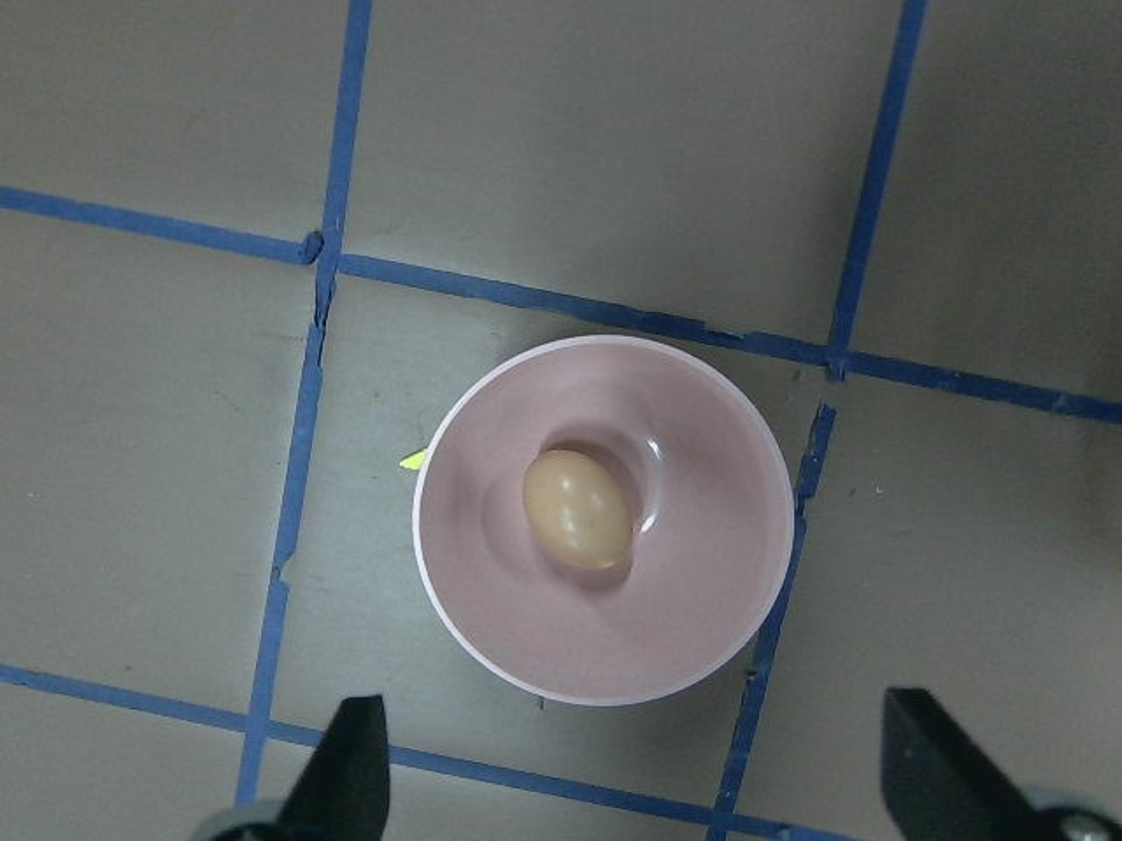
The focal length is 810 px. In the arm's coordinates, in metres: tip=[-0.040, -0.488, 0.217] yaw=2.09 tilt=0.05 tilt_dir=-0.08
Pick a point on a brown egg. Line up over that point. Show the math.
Brown egg: pixel (579, 512)
Spot straight below the gripper: (607, 489)
Offset right in the picture: about -0.012 m
Offset up in the picture: about -0.009 m
Picture right, in the arm's axes = (cos(yaw), sin(yaw)) = (cos(2.09), sin(2.09)) = (-0.496, 0.868)
Picture up, in the arm's axes = (-sin(yaw), cos(yaw)) = (-0.868, -0.496)
Move = offset right * picture right + offset up * picture up = -0.012 * (-0.496, 0.868) + (-0.009) * (-0.868, -0.496) = (0.014, -0.006) m
New position = tip + move = (-0.040, -0.488) + (0.014, -0.006) = (-0.026, -0.494) m
Length of the move = sqrt(0.014^2 + (-0.006)^2) = 0.015 m
Lined up before the move (within 0.02 m)? 0.015 < 0.02, so yes
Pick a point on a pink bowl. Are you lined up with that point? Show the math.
Pink bowl: pixel (637, 631)
Spot straight below the gripper: (607, 489)
Offset right in the picture: about 0.013 m
Offset up in the picture: about -0.065 m
Picture right, in the arm's axes = (cos(yaw), sin(yaw)) = (cos(2.09), sin(2.09)) = (-0.496, 0.868)
Picture up, in the arm's axes = (-sin(yaw), cos(yaw)) = (-0.868, -0.496)
Move = offset right * picture right + offset up * picture up = 0.013 * (-0.496, 0.868) + (-0.065) * (-0.868, -0.496) = (0.050, 0.044) m
New position = tip + move = (-0.040, -0.488) + (0.050, 0.044) = (0.010, -0.444) m
Length of the move = sqrt(0.050^2 + 0.044^2) = 0.067 m
Lined up (within 0.02 m)? 0.067 >= 0.02, so no
